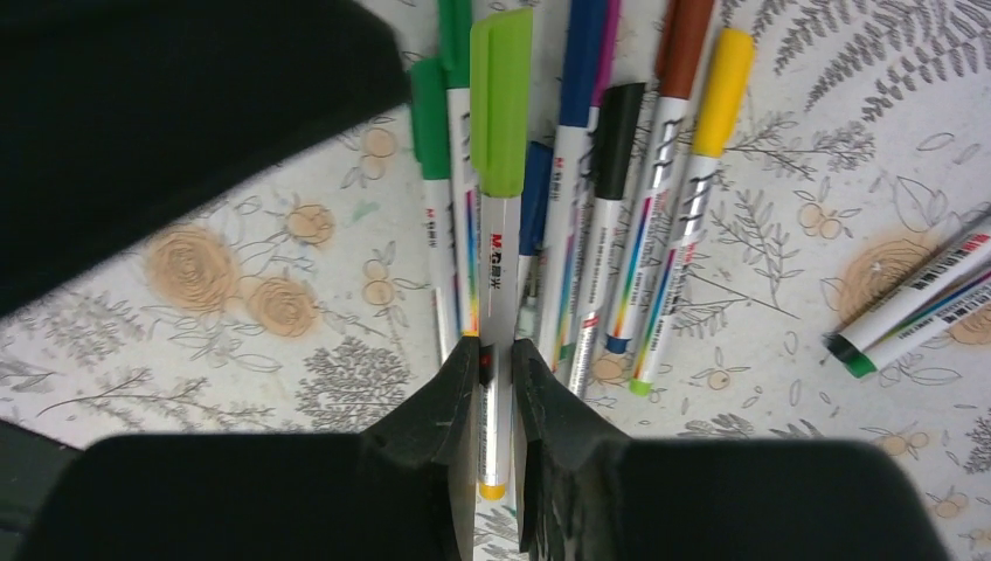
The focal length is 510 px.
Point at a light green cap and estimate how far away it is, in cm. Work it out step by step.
Pixel: (504, 32)
Edges: (471, 102), (527, 103)
Size in the image = sqrt((527 - 471)^2 + (103 - 102)^2) = 56 px
Real size: about 1.3 cm
Depth = focal length * real size / size in the image = 510 * 1.3 / 56 = 11.8 cm
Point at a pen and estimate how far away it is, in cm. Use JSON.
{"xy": [734, 46], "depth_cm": 16.8}
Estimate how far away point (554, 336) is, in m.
0.201
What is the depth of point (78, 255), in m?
0.056
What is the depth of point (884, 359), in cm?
20.3
